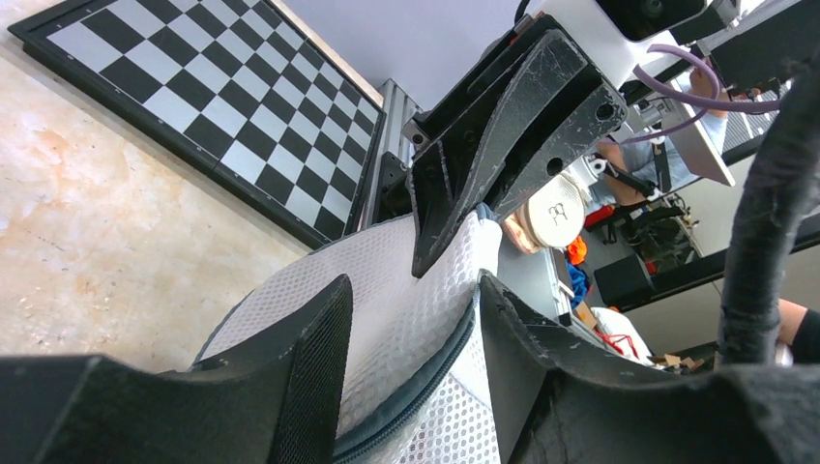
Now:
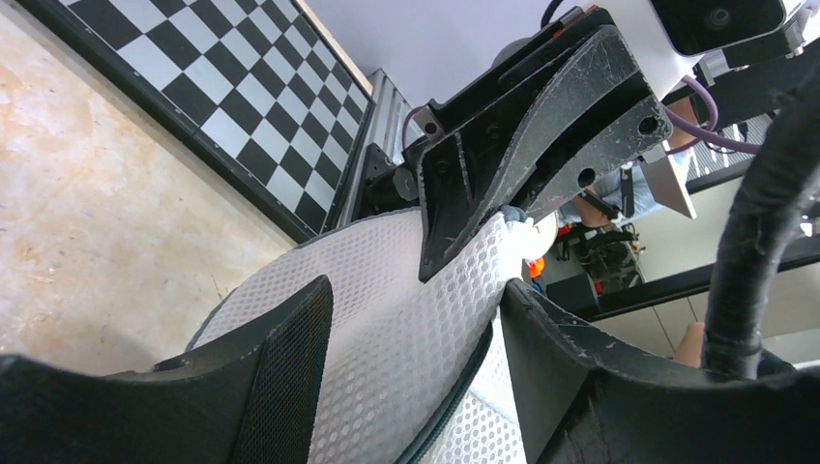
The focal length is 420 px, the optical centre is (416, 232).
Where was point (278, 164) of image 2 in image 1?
[295, 184]
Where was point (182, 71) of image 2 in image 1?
[200, 112]
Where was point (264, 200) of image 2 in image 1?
[284, 219]
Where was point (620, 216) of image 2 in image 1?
[656, 192]
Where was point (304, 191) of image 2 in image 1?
[321, 206]
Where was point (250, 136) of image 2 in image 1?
[266, 162]
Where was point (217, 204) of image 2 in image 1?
[242, 227]
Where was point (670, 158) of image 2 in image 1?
[698, 125]
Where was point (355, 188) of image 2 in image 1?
[373, 196]
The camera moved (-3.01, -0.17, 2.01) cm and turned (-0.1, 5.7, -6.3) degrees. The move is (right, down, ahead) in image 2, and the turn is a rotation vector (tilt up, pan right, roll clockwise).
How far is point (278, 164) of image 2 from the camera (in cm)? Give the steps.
Same point in image 1: (295, 184)
Lens distortion: small
With the camera's turn undone = (295, 184) rotated by (0.1, -5.7, 6.3) degrees = (255, 166)
Shift in x = 255 - 278 = -23 px
Pixels from centre = 255 - 416 = -161 px
Depth = (focal length * move right - pixels from centre * move ahead) / shift = (420 * (-3.01) - (-161) * 2.01) / (-23) = (-1264.2 - (-323.61)) / (-23) = -940.59 / (-23) = 40.9 cm
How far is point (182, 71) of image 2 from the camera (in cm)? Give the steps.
Same point in image 1: (200, 112)
Lens distortion: small
With the camera's turn undone = (200, 112) rotated by (0.1, -5.7, 6.3) degrees = (160, 78)
Shift in x = 160 - 182 = -22 px
Pixels from centre = 160 - 416 = -256 px
Depth = (focal length * move right - pixels from centre * move ahead) / shift = (420 * (-3.01) - (-256) * 2.01) / (-22) = (-1264.2 - (-514.56)) / (-22) = -749.64 / (-22) = 34.1 cm
